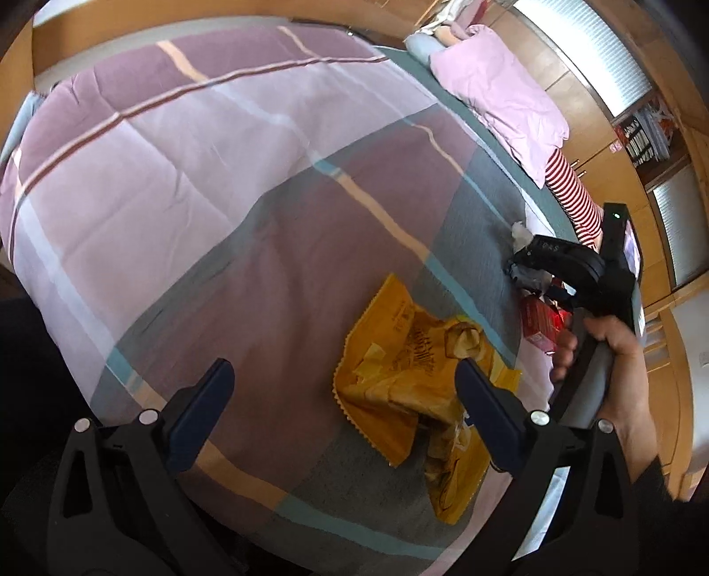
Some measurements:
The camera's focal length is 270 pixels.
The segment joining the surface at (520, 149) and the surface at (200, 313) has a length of 813 mm.
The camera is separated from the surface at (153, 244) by 126 mm.
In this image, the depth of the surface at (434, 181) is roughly 288 mm.
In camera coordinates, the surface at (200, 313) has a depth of 128 mm.
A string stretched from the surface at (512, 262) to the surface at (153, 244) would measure 361 mm.
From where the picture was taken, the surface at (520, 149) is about 568 mm away.
